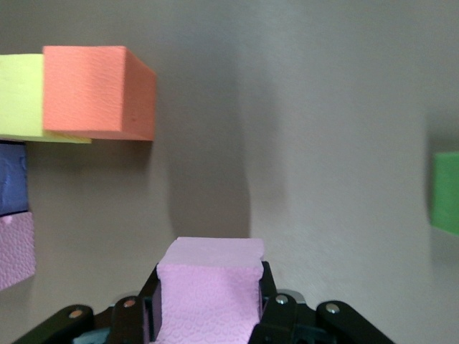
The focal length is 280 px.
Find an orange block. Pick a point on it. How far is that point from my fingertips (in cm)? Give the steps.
Where the fingertips would meet: at (212, 274), depth ~ 16.4 cm
Orange block: at (99, 96), depth ~ 19.2 cm
Forward = object depth - fingertip depth = 19.2 - 16.4 = 2.8 cm
Right of the fingertips ~ -8.1 cm
Down from the fingertips ~ -11.3 cm
Distance = sqrt(forward**2 + right**2 + down**2) = sqrt(2.8**2 + (-8.1)**2 + (-11.3)**2) = 14.2 cm
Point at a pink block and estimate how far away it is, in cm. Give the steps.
Position in the image: (16, 227)
Opposite edges: (17, 213), (17, 282)
Span in pixels = 282 - 213 = 69 px
True span ~ 6.1 cm
Distance = focal length * true span / span in pixels = 280 * 6.1 / 69 = 24.8 cm
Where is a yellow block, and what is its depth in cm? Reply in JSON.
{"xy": [21, 71], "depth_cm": 19.8}
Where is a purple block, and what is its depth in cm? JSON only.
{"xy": [13, 168], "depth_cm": 24.8}
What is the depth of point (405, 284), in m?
0.231
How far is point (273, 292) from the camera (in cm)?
12.3
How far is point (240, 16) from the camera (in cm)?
23.9
